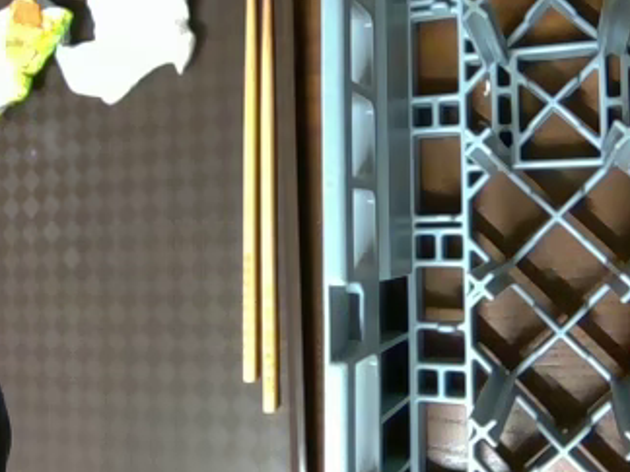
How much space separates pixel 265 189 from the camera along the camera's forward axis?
0.359 metres

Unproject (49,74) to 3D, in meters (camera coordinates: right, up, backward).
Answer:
(-0.178, 0.109, -0.425)

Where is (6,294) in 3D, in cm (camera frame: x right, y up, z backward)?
(-20.9, -3.9, -43.9)

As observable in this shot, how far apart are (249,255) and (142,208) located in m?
0.082

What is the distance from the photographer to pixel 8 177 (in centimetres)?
43.9

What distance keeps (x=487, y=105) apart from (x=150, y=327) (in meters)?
0.237

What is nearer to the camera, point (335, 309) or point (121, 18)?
point (335, 309)

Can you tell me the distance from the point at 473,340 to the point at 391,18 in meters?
0.162

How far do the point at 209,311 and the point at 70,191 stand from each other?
0.129 m

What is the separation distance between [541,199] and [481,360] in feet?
0.270

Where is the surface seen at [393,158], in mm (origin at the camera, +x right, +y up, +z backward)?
(37, 37, -294)

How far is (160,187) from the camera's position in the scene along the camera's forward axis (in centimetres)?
39.1

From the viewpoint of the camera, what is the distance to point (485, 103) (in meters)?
0.307

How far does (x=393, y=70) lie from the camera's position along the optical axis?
0.297 m

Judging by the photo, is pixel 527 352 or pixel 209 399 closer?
pixel 527 352

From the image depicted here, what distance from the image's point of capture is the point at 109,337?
0.406m

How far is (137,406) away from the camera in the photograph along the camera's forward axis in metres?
0.398

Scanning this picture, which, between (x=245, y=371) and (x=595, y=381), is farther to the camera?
(x=245, y=371)

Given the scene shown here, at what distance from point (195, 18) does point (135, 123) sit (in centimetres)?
7.6

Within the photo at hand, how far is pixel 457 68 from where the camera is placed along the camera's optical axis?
0.316 meters

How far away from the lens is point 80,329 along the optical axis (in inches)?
16.32

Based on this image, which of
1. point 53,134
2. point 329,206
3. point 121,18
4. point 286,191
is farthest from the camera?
point 53,134

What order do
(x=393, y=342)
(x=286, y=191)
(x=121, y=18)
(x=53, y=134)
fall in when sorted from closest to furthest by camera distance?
(x=393, y=342), (x=286, y=191), (x=121, y=18), (x=53, y=134)
